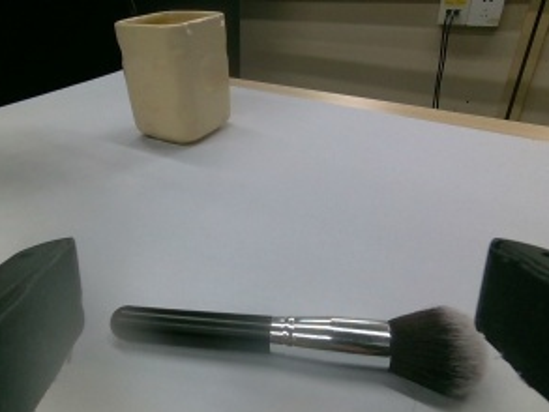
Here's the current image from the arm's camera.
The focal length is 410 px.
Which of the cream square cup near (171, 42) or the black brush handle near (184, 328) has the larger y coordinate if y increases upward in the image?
the cream square cup
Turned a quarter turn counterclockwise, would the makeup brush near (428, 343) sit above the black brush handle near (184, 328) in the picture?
yes
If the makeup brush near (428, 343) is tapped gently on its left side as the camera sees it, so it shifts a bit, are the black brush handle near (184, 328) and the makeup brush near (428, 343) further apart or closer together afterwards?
further apart
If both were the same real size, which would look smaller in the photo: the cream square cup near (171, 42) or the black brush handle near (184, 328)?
the cream square cup
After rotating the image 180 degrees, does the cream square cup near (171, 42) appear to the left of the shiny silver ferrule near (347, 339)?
no
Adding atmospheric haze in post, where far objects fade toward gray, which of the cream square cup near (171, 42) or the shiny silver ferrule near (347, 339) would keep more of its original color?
the shiny silver ferrule
